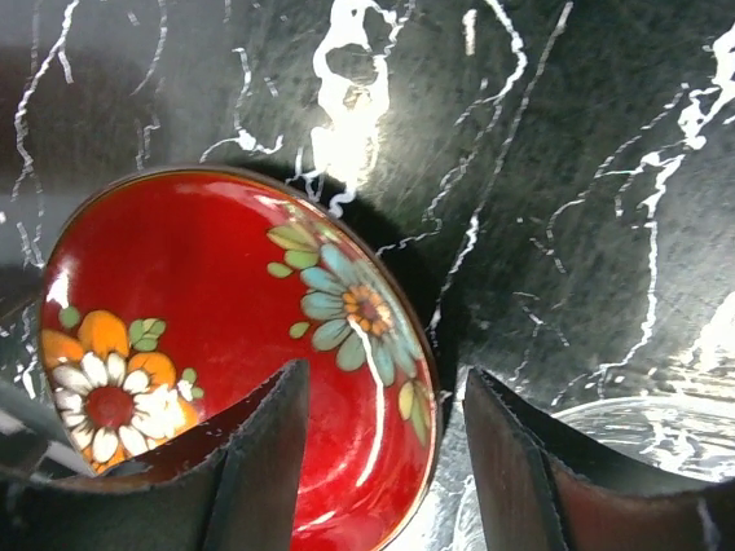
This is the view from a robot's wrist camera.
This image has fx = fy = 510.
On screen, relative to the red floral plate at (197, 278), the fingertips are lower.
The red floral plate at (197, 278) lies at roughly 179 millimetres from the camera.
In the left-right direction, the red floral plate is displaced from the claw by 66 millimetres left.
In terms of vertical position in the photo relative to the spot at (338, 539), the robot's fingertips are further up.
